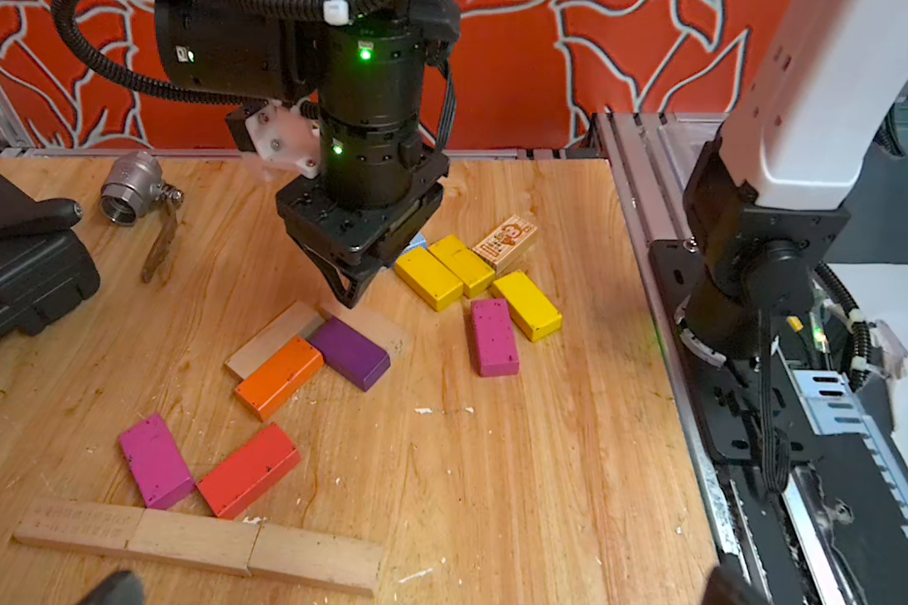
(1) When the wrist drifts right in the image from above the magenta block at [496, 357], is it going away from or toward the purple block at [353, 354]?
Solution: Away from.
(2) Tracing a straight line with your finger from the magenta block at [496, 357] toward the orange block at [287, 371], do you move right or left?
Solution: Left.
